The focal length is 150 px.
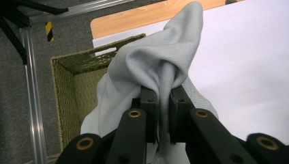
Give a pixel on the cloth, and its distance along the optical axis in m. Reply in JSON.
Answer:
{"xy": [159, 65], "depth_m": 0.093}

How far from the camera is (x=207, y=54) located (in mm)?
497

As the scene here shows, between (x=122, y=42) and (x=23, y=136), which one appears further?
(x=23, y=136)

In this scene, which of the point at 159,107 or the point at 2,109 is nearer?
the point at 159,107

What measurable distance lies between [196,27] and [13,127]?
1487 millimetres

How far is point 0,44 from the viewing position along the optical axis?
124.3cm

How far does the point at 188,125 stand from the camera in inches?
2.83

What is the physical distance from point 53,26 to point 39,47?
8.43 inches

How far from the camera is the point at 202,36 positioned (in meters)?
0.511

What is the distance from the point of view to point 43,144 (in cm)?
106.7

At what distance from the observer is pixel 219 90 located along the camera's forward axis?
0.470m

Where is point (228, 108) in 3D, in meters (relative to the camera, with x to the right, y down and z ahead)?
(0.261, 0.081, 0.457)

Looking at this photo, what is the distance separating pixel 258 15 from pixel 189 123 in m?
0.649

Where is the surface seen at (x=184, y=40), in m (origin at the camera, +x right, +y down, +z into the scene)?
(0.027, -0.029, 0.102)

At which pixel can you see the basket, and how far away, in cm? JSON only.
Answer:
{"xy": [68, 89], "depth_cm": 42.8}

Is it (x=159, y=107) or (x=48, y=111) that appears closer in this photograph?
(x=159, y=107)

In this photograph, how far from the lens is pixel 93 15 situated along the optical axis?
126.9 cm

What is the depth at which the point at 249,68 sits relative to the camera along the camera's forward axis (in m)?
0.483

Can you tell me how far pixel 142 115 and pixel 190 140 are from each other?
0.027 meters
